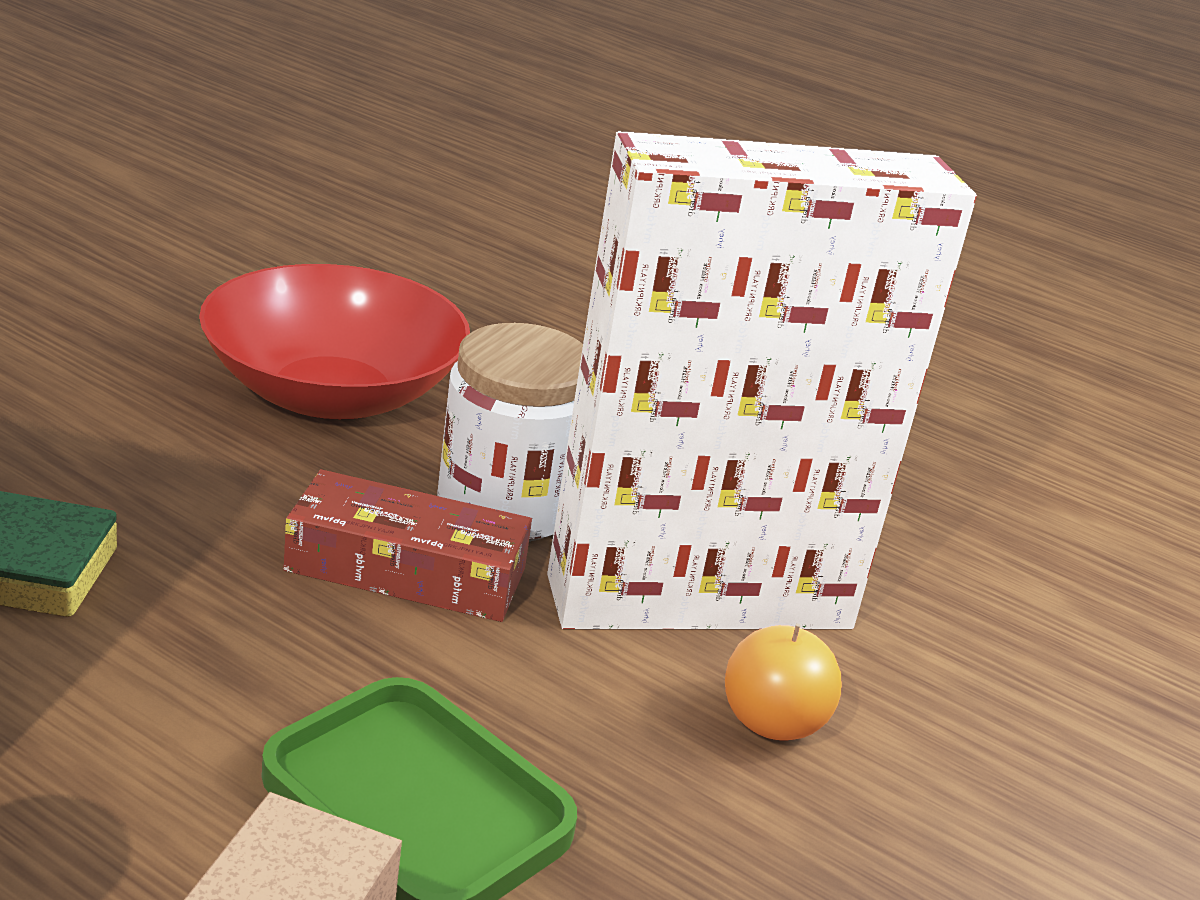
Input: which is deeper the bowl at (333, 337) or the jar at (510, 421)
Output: the bowl
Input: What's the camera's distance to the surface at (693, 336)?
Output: about 31.6in
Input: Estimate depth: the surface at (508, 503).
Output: about 36.9in
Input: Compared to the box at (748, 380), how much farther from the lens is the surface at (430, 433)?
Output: about 9.1in
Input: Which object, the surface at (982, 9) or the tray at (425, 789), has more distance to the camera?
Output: the surface at (982, 9)
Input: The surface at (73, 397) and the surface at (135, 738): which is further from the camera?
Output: the surface at (73, 397)
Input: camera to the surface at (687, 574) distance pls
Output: about 34.9in
